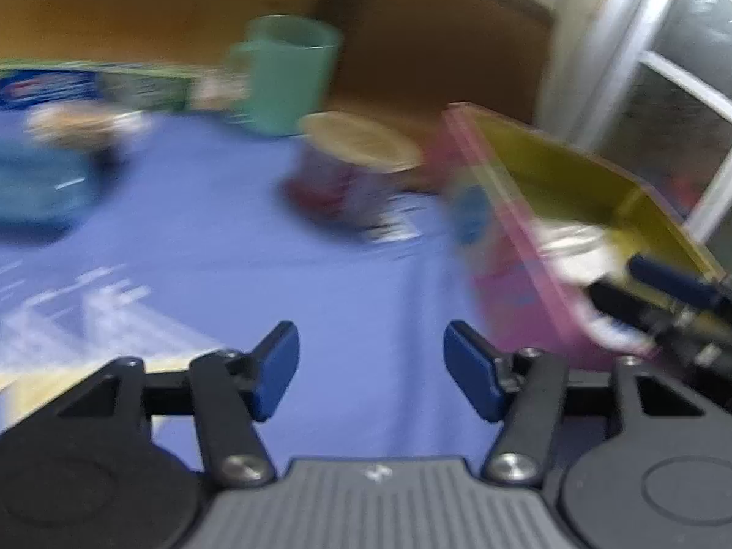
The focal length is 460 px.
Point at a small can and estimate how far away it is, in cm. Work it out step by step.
Location: (352, 168)
Edge pixels: (300, 157), (399, 183)
Size in pixels = √((399 − 300)² + (183 − 157)²) = 102 px
Real size ≈ 7.4 cm
Distance = focal length × real size ÷ size in pixels = 460 × 7.4 ÷ 102 = 33.4 cm
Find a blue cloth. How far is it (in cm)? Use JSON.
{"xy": [195, 226], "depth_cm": 27.0}
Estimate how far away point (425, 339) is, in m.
0.261
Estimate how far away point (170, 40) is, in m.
0.419
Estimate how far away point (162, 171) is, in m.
0.303
